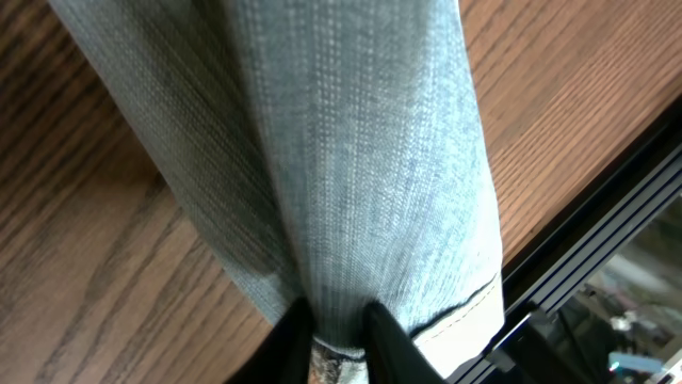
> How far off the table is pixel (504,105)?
0.0 cm
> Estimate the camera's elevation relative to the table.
10.0 cm
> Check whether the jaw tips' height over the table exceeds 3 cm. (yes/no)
yes
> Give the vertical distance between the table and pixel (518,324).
1.6 cm
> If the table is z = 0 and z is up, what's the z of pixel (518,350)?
2.3 cm
